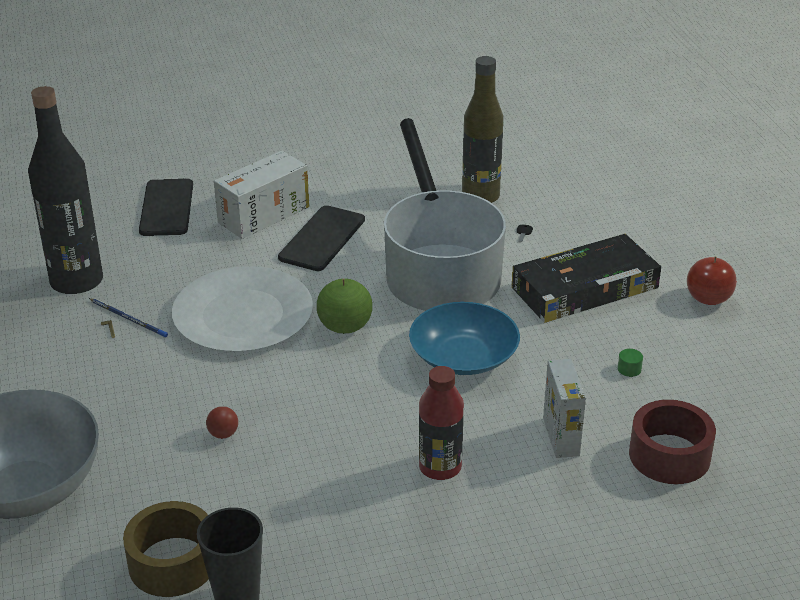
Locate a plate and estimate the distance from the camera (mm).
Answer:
(242,308), 1894 mm

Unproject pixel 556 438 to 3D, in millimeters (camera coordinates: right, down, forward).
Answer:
(189, 167, 1643)

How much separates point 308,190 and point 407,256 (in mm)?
301

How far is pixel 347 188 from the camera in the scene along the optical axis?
84.69 inches

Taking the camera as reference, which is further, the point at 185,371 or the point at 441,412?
the point at 185,371

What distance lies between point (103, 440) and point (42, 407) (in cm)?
8.5

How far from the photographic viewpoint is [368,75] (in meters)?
2.46

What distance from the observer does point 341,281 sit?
1.83 m

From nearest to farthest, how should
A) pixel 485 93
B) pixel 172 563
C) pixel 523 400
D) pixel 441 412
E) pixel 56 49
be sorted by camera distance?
pixel 172 563
pixel 441 412
pixel 523 400
pixel 485 93
pixel 56 49

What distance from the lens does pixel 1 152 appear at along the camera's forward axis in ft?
7.36

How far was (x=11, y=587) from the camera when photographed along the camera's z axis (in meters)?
1.50

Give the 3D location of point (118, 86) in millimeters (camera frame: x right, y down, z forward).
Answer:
(-502, -380, 2427)

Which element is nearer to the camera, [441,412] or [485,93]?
[441,412]

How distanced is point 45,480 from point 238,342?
1.074 ft

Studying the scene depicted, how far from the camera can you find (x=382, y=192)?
7.026ft

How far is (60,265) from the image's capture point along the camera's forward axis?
6.233 ft

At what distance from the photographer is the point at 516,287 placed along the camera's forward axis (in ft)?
6.30

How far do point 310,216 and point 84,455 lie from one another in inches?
23.90
